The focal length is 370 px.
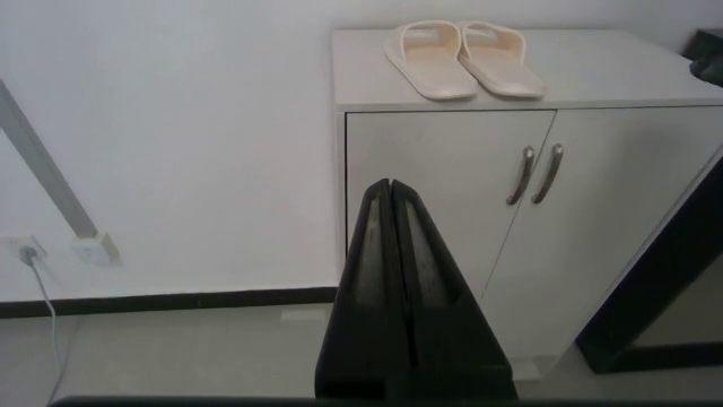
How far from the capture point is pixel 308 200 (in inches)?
28.00

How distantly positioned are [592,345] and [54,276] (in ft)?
3.89

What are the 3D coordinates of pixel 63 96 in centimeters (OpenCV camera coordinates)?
(-45.1, -16.6, 55.5)

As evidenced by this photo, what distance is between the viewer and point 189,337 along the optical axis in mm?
839

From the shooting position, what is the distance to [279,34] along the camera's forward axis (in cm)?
53.4

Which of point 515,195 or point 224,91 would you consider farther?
point 224,91

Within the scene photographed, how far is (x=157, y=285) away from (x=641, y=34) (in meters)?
1.05

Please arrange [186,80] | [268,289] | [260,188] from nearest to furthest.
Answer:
[186,80]
[260,188]
[268,289]

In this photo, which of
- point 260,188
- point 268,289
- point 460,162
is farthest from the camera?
point 268,289

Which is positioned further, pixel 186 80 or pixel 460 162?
pixel 186 80

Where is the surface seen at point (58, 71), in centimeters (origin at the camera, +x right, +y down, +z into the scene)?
(-44.1, -19.6, 53.3)

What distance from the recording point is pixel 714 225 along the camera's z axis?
0.54 meters

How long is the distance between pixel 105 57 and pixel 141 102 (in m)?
0.07

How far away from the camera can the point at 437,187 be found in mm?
419

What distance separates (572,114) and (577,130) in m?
0.02

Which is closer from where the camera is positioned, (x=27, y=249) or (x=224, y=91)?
(x=224, y=91)

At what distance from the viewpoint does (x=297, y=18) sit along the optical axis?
1.719 ft

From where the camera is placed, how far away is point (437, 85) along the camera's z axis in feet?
1.12

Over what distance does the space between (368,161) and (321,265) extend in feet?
1.63

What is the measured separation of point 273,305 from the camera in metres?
0.90

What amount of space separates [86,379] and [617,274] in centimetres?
103.0

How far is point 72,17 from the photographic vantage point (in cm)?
49.4

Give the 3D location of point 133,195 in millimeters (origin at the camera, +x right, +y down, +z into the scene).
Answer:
(-415, -20, 671)
